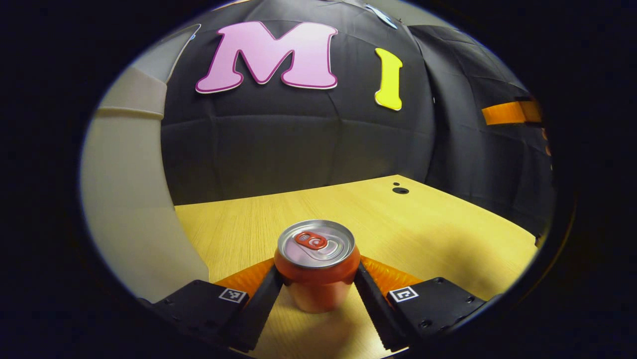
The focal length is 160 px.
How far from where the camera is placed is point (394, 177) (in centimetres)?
60.6

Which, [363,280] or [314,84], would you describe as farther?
[314,84]

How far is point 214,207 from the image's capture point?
368 millimetres

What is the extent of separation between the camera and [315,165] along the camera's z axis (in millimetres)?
459

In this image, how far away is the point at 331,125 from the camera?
1.355 ft

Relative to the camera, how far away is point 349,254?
9.4 cm

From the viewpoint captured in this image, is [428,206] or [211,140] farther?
[428,206]

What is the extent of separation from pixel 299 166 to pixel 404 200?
32.4 centimetres

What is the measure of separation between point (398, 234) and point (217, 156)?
459 mm

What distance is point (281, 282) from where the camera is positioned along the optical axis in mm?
108

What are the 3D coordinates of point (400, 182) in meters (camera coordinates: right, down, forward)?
(0.318, -0.005, 0.559)

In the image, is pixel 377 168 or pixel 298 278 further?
pixel 377 168

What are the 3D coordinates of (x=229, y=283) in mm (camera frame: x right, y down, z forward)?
(-60, 77, 74)

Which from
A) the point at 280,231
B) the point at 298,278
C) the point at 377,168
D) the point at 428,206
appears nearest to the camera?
the point at 298,278

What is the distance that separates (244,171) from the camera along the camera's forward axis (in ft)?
1.255

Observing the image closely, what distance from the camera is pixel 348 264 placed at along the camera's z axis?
3.74 inches

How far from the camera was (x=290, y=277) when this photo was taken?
89mm

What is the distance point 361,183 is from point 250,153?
375 mm

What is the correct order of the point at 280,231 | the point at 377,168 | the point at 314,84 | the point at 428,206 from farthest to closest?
the point at 377,168, the point at 428,206, the point at 314,84, the point at 280,231

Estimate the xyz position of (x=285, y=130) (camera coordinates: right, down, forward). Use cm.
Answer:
(-8.1, -15.0, 37.2)

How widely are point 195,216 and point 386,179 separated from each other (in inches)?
25.93

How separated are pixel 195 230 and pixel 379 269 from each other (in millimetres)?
364

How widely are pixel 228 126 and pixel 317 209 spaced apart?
0.313 m
